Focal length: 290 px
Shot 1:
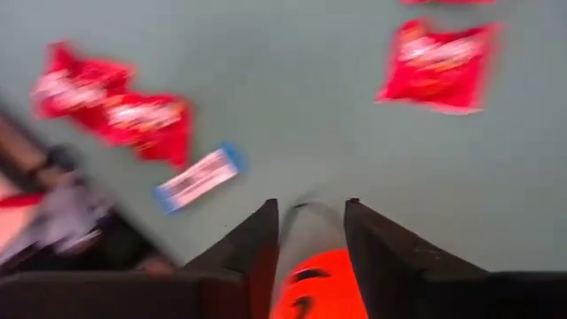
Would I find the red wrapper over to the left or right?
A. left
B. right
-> B
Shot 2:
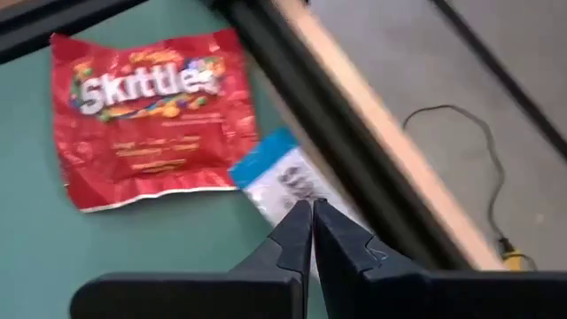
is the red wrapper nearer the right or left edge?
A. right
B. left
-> B
